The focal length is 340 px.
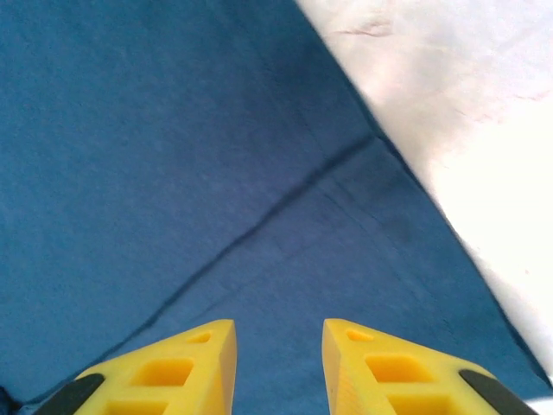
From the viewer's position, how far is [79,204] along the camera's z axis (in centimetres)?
17.8

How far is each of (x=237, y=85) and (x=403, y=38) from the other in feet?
0.19

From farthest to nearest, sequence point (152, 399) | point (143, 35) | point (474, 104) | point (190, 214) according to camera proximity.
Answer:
point (190, 214) → point (143, 35) → point (474, 104) → point (152, 399)

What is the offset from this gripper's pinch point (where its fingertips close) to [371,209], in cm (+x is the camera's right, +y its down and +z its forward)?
(3.6, -3.5, 3.8)

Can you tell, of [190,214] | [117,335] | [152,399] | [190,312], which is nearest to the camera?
[152,399]

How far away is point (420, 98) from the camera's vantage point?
110 millimetres

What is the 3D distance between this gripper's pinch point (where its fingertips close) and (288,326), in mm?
78

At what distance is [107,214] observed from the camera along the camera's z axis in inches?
6.89

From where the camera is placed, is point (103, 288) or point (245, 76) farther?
point (103, 288)

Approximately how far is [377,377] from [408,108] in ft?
0.28

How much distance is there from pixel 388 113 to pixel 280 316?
106 millimetres

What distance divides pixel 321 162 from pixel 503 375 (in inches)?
4.64

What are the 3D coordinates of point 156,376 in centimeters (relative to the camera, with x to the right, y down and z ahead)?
(-2.5, 3.6, 7.2)

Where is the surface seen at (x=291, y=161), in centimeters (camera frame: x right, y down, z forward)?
(0.7, -1.8, 13.3)

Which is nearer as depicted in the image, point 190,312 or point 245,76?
point 245,76

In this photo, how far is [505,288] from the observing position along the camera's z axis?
127mm

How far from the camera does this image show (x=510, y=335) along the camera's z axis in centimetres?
13.1

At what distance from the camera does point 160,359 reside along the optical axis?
2.76 inches

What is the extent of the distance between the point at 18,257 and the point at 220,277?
0.472 feet

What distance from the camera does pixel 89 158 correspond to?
163 millimetres

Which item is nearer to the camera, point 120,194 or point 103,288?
point 120,194

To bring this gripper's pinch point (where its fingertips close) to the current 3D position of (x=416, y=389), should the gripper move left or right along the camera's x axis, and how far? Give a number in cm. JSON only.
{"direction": "right", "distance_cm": 2.3}

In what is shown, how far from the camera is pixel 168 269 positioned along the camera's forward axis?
0.582 feet

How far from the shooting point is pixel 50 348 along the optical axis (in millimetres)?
251

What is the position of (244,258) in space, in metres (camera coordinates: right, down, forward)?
(-0.013, 0.023, 0.159)

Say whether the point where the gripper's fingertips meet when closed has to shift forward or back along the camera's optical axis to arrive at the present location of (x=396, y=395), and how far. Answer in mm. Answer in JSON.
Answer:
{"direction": "back", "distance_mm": 36}

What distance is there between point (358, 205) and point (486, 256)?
5.0cm
